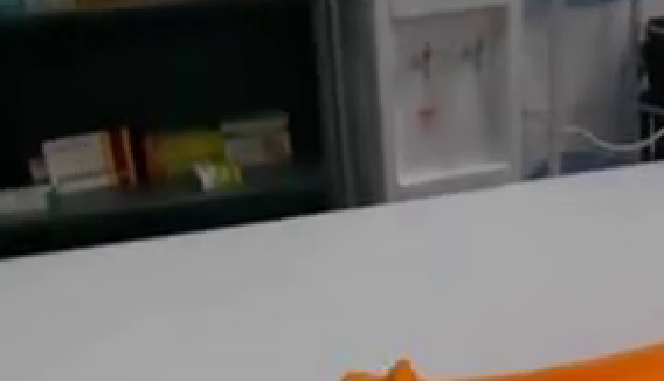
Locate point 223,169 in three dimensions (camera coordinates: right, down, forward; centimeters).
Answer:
(-22.6, -4.1, 162.3)

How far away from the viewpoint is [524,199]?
1.712 ft

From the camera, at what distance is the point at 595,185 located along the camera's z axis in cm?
53.2

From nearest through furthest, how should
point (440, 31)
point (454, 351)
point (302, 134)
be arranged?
point (454, 351)
point (440, 31)
point (302, 134)

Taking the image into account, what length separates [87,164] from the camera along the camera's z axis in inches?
65.74

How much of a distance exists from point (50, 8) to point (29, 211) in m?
0.408

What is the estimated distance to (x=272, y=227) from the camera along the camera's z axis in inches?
20.57

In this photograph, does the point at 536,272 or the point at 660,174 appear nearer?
the point at 536,272

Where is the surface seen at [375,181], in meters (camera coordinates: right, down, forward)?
(0.092, -0.017, 1.616)

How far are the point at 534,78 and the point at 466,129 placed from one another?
0.476 m

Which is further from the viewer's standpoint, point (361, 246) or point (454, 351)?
point (361, 246)

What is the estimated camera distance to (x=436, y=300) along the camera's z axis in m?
0.406

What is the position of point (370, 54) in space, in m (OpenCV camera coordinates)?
(0.076, -0.258, 1.500)

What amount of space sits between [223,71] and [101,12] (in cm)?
35.0

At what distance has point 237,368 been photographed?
0.364m

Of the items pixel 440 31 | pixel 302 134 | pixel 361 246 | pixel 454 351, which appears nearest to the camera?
pixel 454 351

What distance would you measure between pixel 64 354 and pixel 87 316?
38 millimetres

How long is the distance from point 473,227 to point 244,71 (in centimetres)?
134.5

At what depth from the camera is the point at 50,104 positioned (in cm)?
172.3

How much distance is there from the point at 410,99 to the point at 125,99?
65.8 cm

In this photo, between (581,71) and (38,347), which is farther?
(581,71)

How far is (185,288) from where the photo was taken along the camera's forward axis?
0.450m

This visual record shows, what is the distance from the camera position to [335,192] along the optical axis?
5.864 feet
